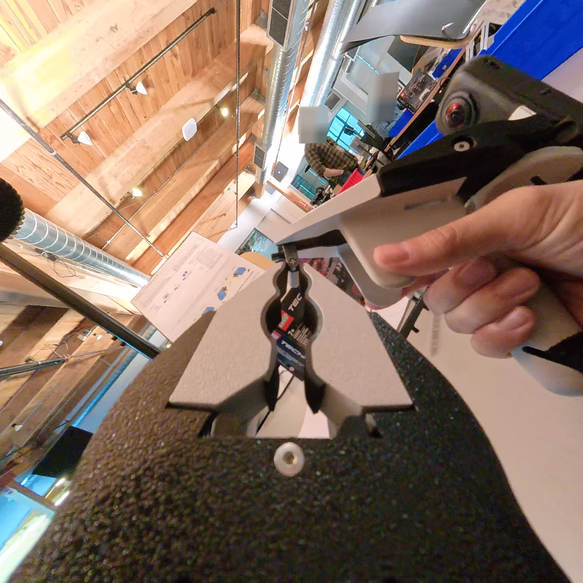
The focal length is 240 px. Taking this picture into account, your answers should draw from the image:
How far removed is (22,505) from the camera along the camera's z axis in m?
4.656

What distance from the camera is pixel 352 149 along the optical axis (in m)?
4.826

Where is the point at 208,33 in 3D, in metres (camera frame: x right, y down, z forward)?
(-1.088, -3.385, 3.206)

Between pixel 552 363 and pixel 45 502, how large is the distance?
7.855 metres

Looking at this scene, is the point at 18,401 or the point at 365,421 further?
the point at 18,401

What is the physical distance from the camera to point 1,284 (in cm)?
220.5

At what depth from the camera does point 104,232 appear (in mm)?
3820

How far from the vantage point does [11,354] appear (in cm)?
360.5

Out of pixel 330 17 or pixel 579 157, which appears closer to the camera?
pixel 579 157

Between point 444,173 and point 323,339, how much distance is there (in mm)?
100

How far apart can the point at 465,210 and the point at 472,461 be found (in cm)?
11.9

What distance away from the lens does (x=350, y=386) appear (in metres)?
0.069

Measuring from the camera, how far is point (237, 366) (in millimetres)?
74

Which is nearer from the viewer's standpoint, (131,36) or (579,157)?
(579,157)

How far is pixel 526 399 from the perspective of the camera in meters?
0.160

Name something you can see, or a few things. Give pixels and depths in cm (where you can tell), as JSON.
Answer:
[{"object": "small light grey Lego pin", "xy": [293, 279]}, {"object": "printed sheet", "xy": [189, 284], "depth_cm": 68.3}, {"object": "Lego box", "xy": [291, 328], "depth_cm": 46.3}]

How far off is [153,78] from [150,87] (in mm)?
100

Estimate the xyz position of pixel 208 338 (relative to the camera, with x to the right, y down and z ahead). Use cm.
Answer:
(-2.8, 1.6, 8.4)
